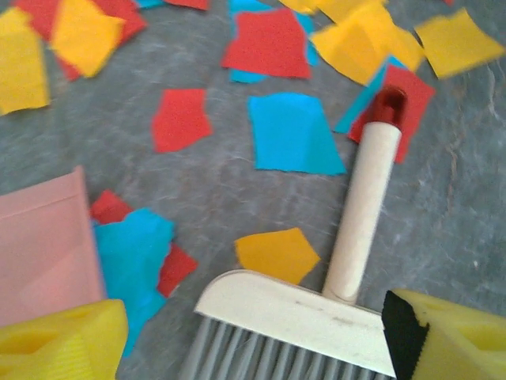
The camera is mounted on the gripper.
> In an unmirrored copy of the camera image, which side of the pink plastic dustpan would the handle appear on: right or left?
right
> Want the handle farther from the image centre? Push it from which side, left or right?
left
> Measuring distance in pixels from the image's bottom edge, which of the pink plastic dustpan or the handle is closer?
the pink plastic dustpan
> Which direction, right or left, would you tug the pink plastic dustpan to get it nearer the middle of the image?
right
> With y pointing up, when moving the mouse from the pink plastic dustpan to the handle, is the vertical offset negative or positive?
positive
